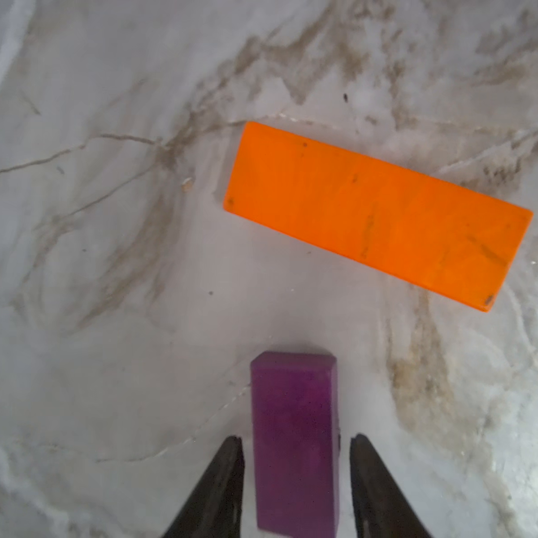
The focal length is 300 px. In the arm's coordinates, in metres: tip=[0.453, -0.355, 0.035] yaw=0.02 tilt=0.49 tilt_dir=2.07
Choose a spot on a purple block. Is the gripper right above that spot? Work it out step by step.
Purple block: at (296, 419)
Where the gripper would land: (298, 450)
Offset right in the image ~ 0.001 m
Offset up in the image ~ 0.013 m
Image right, in the arm's axes = (cos(yaw), sin(yaw)) = (cos(0.02), sin(0.02)) = (1.000, 0.020)
Image up, in the arm's axes = (-sin(yaw), cos(yaw)) = (-0.020, 1.000)
Move = offset right * image right + offset up * image up = 0.001 * (1.000, 0.020) + 0.013 * (-0.020, 1.000) = (0.001, 0.013) m
New position = tip + move = (0.453, -0.355) + (0.001, 0.013) = (0.454, -0.342) m
Distance to move = sqrt(0.001**2 + 0.013**2) = 0.013 m
Lined up (within 0.02 m)? 0.013 < 0.02, so yes
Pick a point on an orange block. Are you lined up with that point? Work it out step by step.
Orange block: at (427, 230)
Where the gripper would land: (298, 450)
Offset right in the image ~ 0.036 m
Offset up in the image ~ 0.063 m
Image right, in the arm's axes = (cos(yaw), sin(yaw)) = (cos(0.02), sin(0.02)) = (1.000, 0.020)
Image up, in the arm's axes = (-sin(yaw), cos(yaw)) = (-0.020, 1.000)
Move = offset right * image right + offset up * image up = 0.036 * (1.000, 0.020) + 0.063 * (-0.020, 1.000) = (0.035, 0.064) m
New position = tip + move = (0.453, -0.355) + (0.035, 0.064) = (0.488, -0.291) m
Distance to move = sqrt(0.035**2 + 0.064**2) = 0.073 m
Lined up (within 0.02 m)? 0.073 >= 0.02, so no
